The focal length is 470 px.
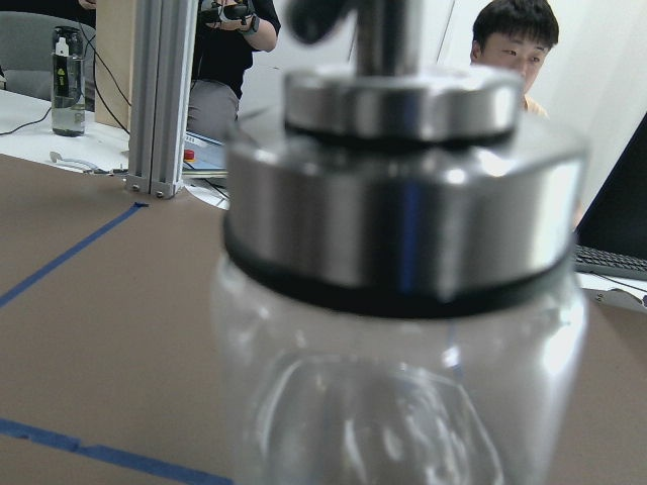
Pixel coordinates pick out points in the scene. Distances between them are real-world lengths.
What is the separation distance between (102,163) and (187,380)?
74.4 centimetres

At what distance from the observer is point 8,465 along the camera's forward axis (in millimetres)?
257

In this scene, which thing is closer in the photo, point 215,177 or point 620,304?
point 620,304

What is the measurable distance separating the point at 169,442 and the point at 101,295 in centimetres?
17.2

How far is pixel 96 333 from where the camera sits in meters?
0.37

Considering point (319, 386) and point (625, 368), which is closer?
point (319, 386)

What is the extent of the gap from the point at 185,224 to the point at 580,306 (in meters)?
0.50

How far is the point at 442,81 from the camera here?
0.42 metres

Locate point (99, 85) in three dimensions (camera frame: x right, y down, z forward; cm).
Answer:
(-55.8, -38.6, 115.6)

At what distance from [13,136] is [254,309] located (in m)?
0.90

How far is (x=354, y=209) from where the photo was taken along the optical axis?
32.1 centimetres

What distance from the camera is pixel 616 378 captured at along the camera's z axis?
471 millimetres

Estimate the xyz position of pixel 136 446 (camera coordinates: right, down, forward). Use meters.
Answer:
(-0.115, 0.126, 0.286)

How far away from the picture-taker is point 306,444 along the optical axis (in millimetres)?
252

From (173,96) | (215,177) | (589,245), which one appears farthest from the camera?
(215,177)

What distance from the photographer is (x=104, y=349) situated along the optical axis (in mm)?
354

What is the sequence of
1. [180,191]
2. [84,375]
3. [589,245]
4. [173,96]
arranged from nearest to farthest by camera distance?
[84,375]
[173,96]
[180,191]
[589,245]

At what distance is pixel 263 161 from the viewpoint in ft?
1.12

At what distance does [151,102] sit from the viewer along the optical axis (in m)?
0.57

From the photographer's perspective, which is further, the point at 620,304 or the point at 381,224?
the point at 620,304

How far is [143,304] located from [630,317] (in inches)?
23.38

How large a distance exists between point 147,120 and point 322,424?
0.46m

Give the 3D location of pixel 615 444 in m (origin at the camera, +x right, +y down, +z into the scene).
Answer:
(0.238, 0.167, 0.382)
